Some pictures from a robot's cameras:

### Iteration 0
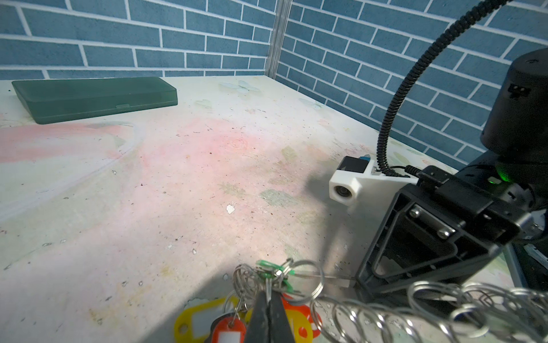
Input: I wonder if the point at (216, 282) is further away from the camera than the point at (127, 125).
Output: no
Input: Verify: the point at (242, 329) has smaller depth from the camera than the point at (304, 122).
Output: yes

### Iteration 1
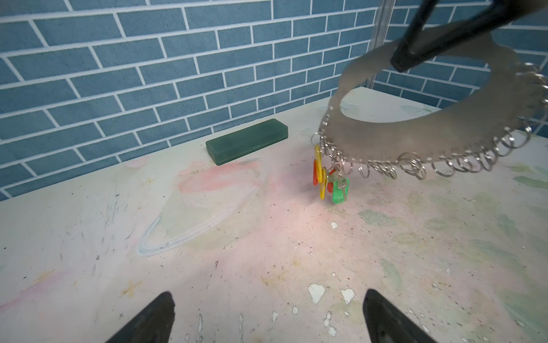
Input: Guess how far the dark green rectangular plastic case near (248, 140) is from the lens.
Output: 0.443 metres
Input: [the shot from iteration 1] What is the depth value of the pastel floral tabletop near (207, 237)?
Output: 0.293 metres
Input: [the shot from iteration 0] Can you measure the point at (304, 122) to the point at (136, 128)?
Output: 0.346 metres
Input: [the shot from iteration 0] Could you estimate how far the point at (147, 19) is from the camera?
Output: 0.417 metres
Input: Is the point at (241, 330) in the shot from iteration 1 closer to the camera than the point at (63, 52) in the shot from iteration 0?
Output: yes
